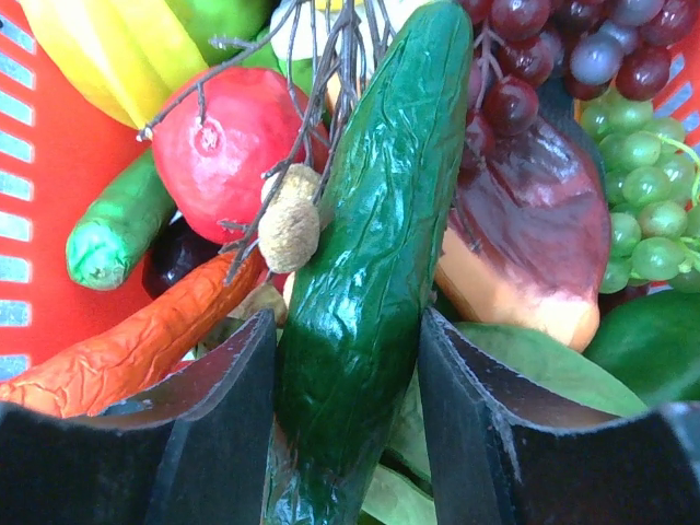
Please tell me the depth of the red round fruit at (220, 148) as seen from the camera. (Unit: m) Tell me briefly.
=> Approximately 0.170 metres.
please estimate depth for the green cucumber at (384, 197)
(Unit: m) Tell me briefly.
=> Looks like 0.124 metres.
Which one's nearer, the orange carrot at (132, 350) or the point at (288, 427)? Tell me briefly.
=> Closer: the point at (288, 427)
